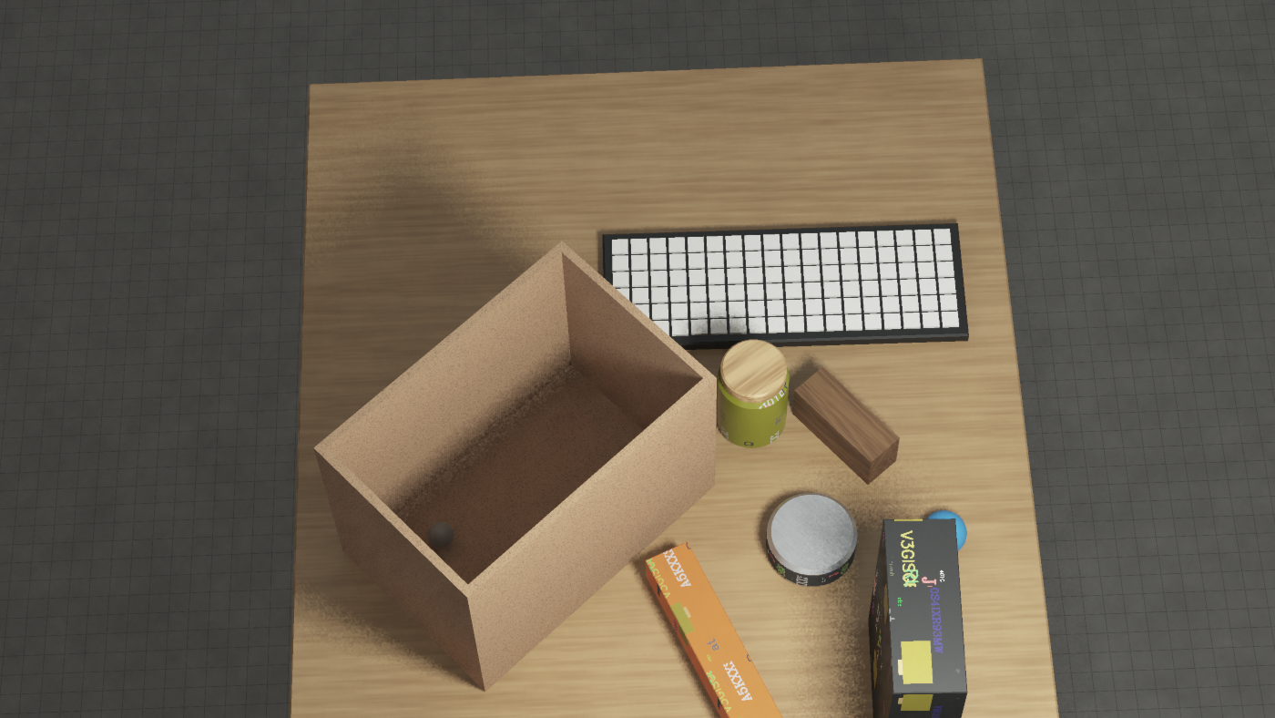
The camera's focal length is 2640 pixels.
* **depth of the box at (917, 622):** 2.22 m
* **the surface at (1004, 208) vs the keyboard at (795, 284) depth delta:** 1.12 m
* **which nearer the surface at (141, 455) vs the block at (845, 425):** the block at (845, 425)
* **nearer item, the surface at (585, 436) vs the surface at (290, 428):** the surface at (585, 436)
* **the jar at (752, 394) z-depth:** 2.46 m
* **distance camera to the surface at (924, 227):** 2.65 m
